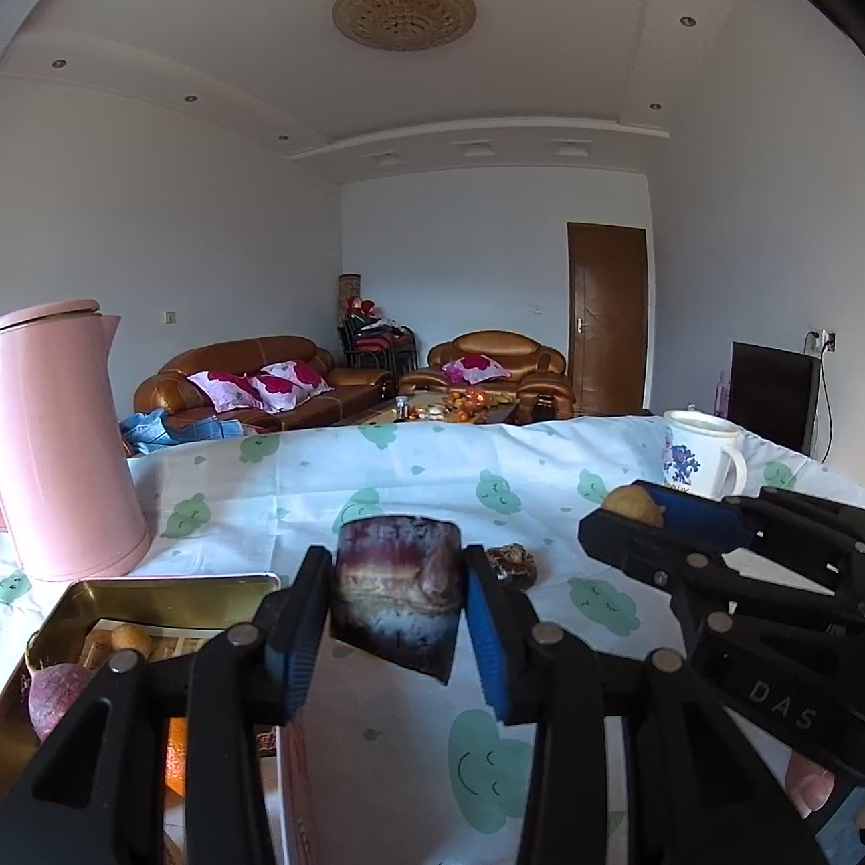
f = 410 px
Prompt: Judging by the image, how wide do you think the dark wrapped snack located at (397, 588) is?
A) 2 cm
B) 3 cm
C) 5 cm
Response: B) 3 cm

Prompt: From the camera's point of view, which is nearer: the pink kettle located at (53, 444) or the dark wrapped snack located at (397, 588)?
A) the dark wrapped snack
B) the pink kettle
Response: A) the dark wrapped snack

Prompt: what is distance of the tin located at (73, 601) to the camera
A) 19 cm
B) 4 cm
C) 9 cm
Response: A) 19 cm

